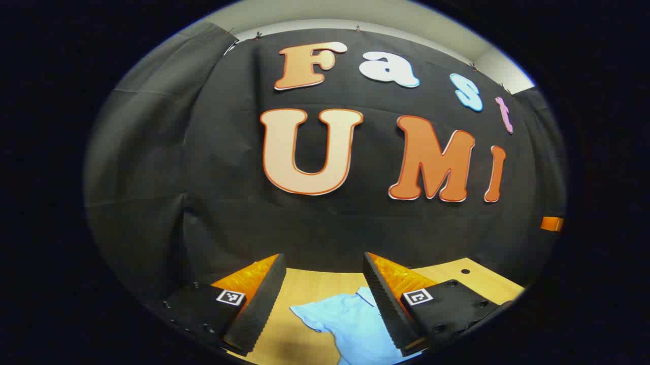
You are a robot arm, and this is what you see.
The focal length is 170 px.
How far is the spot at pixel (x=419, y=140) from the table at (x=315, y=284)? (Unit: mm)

726

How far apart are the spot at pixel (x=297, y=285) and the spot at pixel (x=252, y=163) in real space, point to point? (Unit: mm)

570

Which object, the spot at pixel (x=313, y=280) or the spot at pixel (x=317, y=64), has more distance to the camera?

spot at pixel (x=313, y=280)

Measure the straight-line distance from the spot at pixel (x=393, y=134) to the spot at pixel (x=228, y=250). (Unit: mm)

819

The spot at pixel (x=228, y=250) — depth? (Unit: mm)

553

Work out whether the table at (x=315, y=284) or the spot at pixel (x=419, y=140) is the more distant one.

table at (x=315, y=284)

